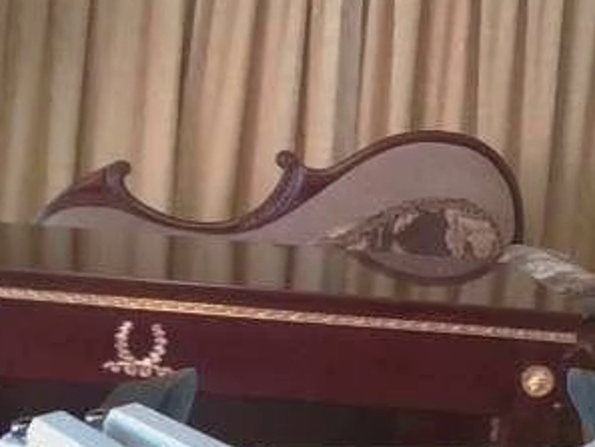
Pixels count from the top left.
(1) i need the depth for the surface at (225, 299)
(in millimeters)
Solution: 1064 mm
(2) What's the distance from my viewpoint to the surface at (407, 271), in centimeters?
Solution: 127.3 cm
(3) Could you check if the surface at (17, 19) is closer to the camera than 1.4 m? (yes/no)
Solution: no
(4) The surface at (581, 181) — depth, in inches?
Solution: 124.9 in
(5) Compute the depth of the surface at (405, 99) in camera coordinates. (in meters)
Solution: 3.146 m
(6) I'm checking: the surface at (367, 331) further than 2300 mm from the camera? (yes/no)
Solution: no
